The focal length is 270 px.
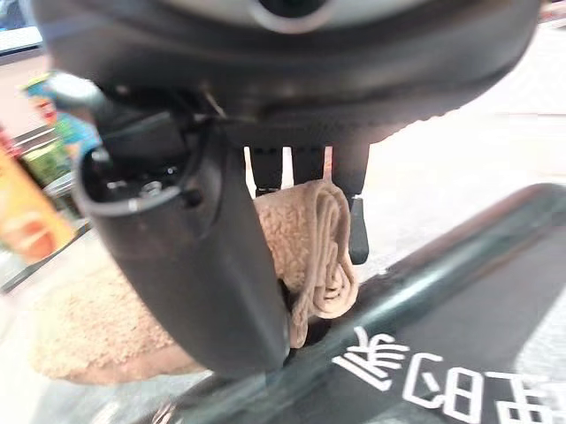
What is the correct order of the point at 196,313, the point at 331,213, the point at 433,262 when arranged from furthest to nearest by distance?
the point at 433,262, the point at 331,213, the point at 196,313

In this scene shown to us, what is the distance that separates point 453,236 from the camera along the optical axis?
0.555ft

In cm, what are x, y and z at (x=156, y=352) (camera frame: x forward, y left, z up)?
(10.8, 5.1, -5.4)

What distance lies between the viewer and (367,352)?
5.05 inches

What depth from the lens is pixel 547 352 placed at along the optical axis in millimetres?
105

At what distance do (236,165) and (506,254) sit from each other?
16.1 centimetres

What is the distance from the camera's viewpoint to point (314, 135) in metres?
0.069

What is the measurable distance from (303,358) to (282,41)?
0.137m

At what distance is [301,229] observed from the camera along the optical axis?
0.296 feet

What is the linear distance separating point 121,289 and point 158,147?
0.090 meters

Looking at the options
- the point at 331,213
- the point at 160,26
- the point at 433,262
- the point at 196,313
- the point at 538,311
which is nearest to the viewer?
the point at 160,26

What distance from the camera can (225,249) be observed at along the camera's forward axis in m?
0.060

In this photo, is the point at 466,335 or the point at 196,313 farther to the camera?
the point at 466,335

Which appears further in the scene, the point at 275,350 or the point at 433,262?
the point at 433,262

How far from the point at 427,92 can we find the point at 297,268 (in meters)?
0.061

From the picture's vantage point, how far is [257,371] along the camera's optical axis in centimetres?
8.6

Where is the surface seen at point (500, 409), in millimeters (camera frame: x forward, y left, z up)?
(96, -80, -70)

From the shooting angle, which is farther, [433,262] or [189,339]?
[433,262]

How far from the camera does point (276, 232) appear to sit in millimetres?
91

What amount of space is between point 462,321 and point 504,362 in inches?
0.86

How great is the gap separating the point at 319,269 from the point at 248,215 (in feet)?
0.130

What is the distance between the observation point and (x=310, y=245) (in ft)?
0.295

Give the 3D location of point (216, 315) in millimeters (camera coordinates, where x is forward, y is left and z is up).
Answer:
(68, 17, -25)
